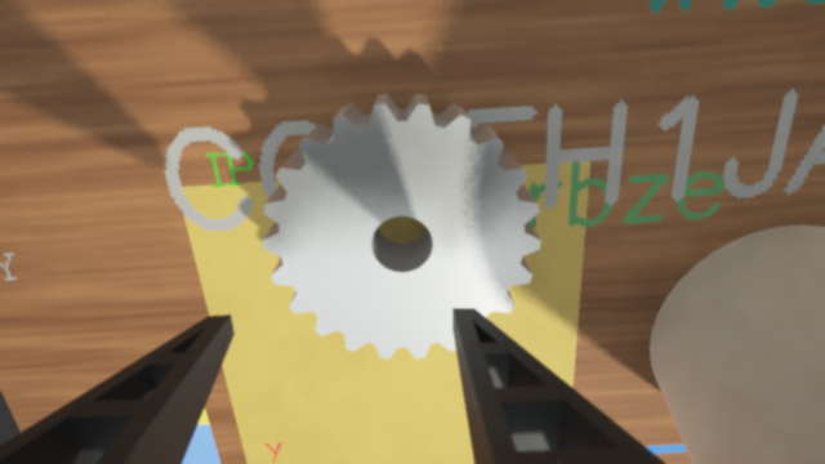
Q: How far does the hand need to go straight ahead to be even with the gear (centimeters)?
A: The gear: 1.6cm.
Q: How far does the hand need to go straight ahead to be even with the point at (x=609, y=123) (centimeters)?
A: The point at (x=609, y=123): 3.0cm.
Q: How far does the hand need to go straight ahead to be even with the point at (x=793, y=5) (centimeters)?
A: The point at (x=793, y=5): 3.0cm.
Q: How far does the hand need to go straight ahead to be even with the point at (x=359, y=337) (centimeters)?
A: The point at (x=359, y=337): 1.6cm.
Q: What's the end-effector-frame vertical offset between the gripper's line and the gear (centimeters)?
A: I'd say 2.0cm up.
